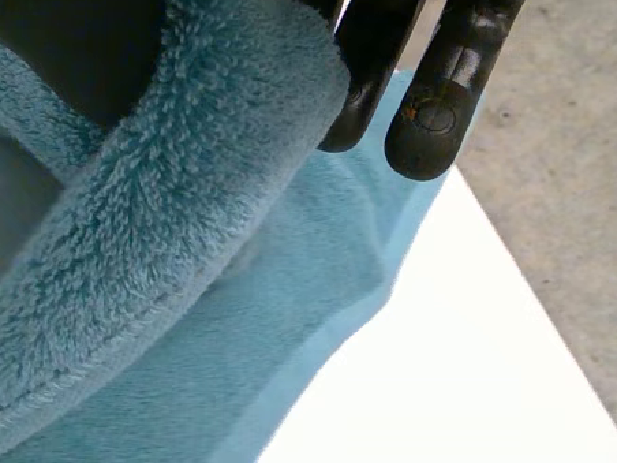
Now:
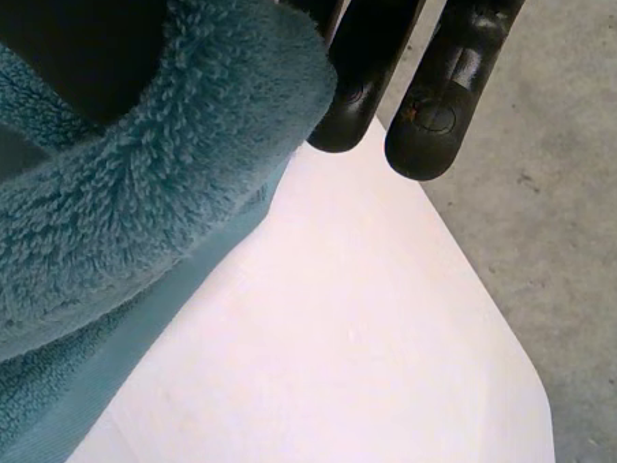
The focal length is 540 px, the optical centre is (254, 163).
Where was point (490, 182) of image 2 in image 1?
[594, 262]
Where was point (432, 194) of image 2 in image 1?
[525, 269]
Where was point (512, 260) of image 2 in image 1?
out of view
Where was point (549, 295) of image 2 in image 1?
out of view
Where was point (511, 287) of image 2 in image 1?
[616, 379]
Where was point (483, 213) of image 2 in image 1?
[585, 295]
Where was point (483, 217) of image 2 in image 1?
[585, 299]
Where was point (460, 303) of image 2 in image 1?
[562, 396]
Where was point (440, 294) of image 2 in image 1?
[540, 385]
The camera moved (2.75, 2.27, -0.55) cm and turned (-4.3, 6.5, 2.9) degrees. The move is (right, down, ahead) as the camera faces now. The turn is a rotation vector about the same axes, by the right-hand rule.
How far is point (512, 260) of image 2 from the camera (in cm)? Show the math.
Match in image 1: out of view, so can't triangulate
Estimated depth ~ 63.7 cm
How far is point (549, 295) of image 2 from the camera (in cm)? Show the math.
Match in image 1: out of view, so can't triangulate
Estimated depth ~ 62.7 cm
